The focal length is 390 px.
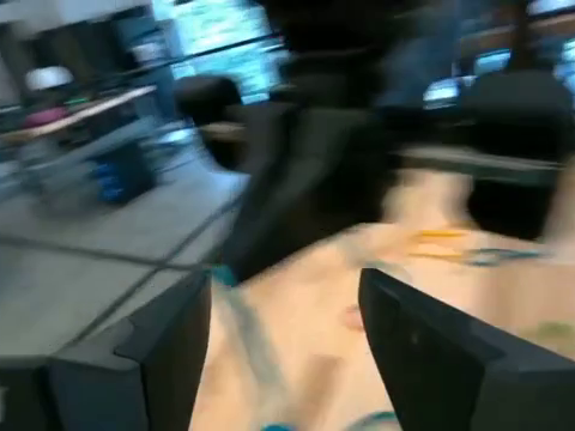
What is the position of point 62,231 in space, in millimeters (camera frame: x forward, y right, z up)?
(3166, -1934, -138)

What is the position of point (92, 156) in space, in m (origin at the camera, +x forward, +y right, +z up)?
(3.197, -1.676, 0.511)

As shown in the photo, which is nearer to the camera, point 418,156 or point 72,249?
point 418,156

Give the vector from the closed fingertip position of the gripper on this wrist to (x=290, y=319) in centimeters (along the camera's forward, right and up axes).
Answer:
(31.7, 0.2, -9.3)

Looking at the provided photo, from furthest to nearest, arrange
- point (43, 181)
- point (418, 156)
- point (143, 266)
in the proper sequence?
1. point (43, 181)
2. point (143, 266)
3. point (418, 156)

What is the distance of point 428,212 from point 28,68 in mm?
4264

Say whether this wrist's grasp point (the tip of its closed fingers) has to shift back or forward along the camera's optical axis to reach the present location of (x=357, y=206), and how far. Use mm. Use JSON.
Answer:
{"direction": "forward", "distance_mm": 62}

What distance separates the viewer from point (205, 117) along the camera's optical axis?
216mm

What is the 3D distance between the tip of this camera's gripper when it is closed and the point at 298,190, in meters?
0.051

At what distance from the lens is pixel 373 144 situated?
0.151 metres

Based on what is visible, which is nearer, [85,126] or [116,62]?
[85,126]

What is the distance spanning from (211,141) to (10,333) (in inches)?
95.89

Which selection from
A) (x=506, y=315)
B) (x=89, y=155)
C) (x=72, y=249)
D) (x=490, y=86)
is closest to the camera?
(x=490, y=86)

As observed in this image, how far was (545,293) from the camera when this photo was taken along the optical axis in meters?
0.385

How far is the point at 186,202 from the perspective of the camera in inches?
121.42

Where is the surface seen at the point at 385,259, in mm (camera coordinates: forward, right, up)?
(487, 118, -54)

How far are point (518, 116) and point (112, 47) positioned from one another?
431.2 centimetres

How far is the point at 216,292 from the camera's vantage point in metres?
0.498

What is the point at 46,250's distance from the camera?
2898mm

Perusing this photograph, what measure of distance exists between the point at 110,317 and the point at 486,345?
217.2cm

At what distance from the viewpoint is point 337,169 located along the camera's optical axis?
15.6 cm

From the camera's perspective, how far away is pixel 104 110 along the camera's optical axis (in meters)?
3.438

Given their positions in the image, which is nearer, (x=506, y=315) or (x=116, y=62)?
(x=506, y=315)

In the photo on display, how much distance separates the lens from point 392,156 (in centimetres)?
16.0

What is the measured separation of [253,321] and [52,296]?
2.346 m

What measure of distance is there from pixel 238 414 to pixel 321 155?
272mm

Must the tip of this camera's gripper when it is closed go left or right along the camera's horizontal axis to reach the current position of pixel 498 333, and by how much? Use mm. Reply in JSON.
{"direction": "right", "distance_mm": 37}
